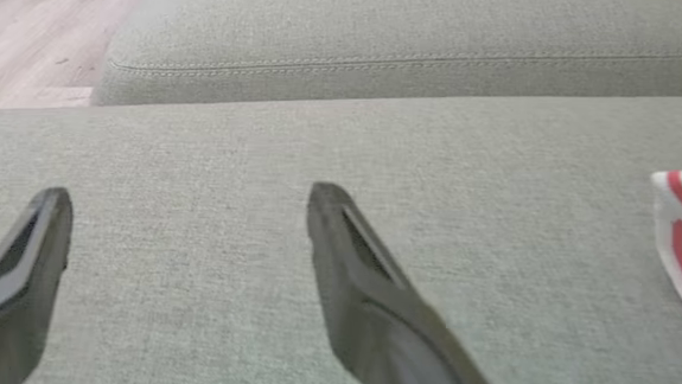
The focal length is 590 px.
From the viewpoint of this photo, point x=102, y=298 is 20 centimeters away.
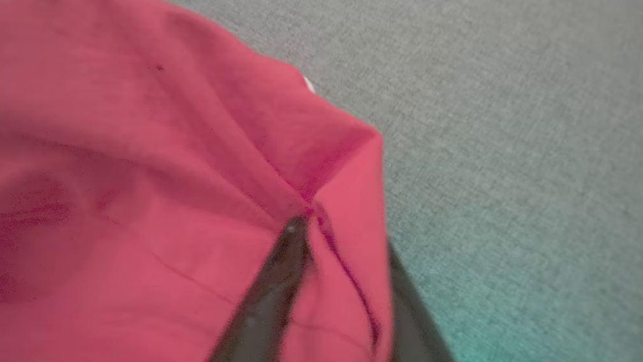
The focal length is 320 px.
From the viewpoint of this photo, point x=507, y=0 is 15 centimeters away.
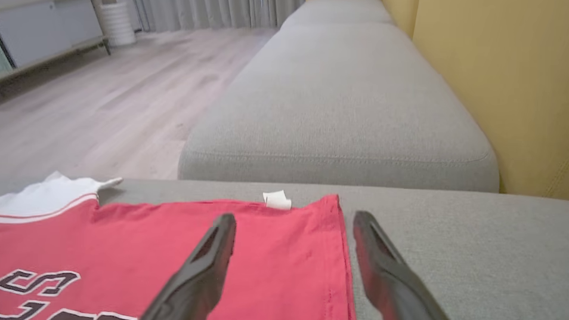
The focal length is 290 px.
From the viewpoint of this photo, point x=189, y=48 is 274 centimeters away.
